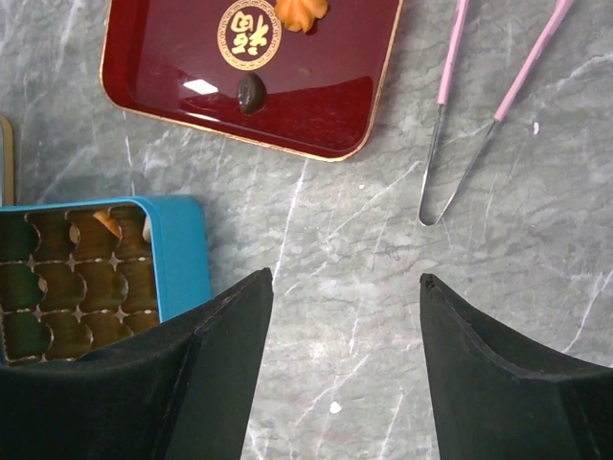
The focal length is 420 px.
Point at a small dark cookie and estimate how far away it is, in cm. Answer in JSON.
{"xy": [253, 91], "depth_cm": 32.1}
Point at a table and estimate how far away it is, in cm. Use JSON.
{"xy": [569, 288], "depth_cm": 28.8}
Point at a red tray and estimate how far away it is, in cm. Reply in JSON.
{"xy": [166, 67], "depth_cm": 34.9}
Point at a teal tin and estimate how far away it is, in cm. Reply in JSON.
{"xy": [175, 249], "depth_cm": 31.9}
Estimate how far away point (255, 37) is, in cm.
32.6
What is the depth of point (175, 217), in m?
0.32
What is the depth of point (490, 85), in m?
0.29
